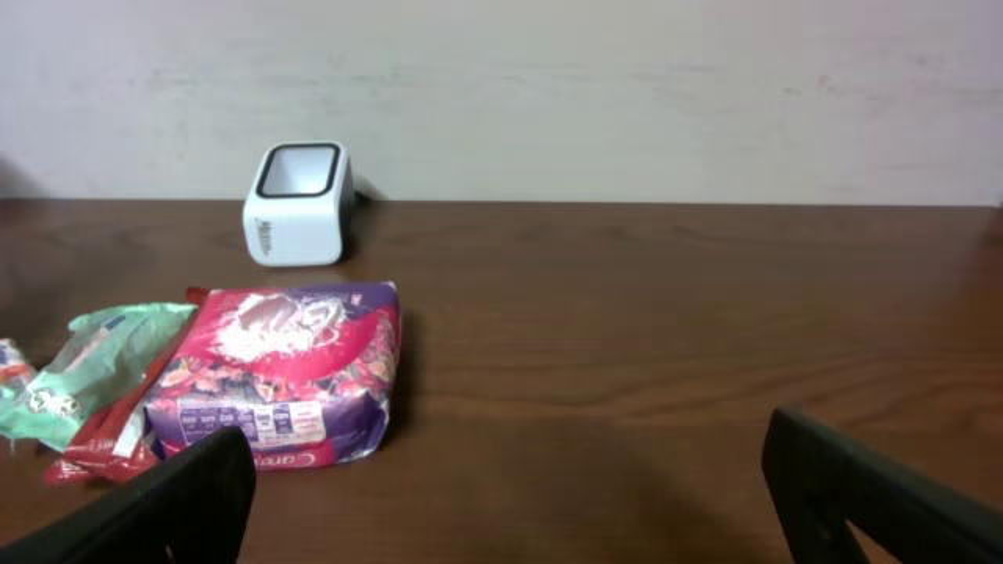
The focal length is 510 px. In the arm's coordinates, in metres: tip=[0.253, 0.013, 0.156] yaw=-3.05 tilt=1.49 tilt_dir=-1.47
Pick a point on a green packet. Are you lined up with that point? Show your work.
Green packet: at (123, 334)
Spot straight below the gripper: below the image
Gap right in the image ~ -0.250 m
Gap up in the image ~ 0.203 m
Image right, in the arm's axes = (cos(yaw), sin(yaw)) = (cos(-3.05), sin(-3.05)) = (-0.996, -0.091)
Image up, in the arm's axes = (-sin(yaw), cos(yaw)) = (0.091, -0.996)
Move = gap right * image right + gap up * image up = -0.250 * (-0.996, -0.091) + 0.203 * (0.091, -0.996) = (0.267, -0.179) m
Target = tip + move = (0.253, 0.013) + (0.267, -0.179) = (0.520, -0.166) m
Length of the move = sqrt(0.267**2 + (-0.179)**2) = 0.321 m
Lined up (within 0.02 m)? 0.321 >= 0.02, so no
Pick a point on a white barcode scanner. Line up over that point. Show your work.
White barcode scanner: at (301, 198)
Spot straight below the gripper: below the image
Gap right in the image ~ -0.184 m
Gap up in the image ~ 0.373 m
Image right, in the arm's axes = (cos(yaw), sin(yaw)) = (cos(-3.05), sin(-3.05)) = (-0.996, -0.091)
Image up, in the arm's axes = (-sin(yaw), cos(yaw)) = (0.091, -0.996)
Move = gap right * image right + gap up * image up = -0.184 * (-0.996, -0.091) + 0.373 * (0.091, -0.996) = (0.217, -0.355) m
Target = tip + move = (0.253, 0.013) + (0.217, -0.355) = (0.470, -0.342) m
Length of the move = sqrt(0.217**2 + (-0.355)**2) = 0.416 m
Lined up to begin with (within 0.02 m)? 0.416 >= 0.02, so no
